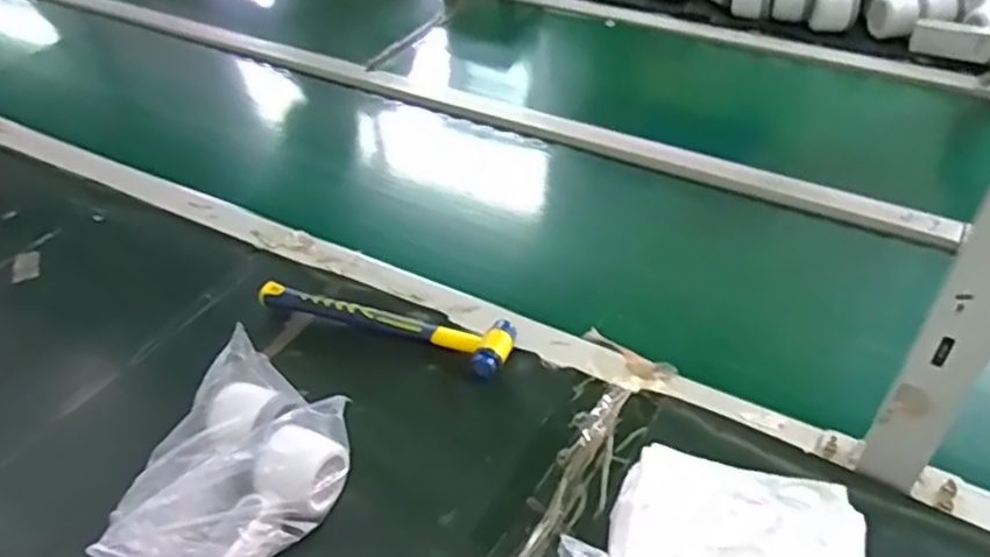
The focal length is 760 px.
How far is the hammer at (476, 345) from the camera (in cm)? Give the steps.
Opposite edges: (257, 297), (515, 344)
Actual span parallel to the image plane: about 23.9 cm
Span in pixels = sqrt((515 - 257)^2 + (344 - 297)^2) = 262 px
Depth = focal length * actual span / span in pixels = 760 * 23.9 / 262 = 69.3 cm
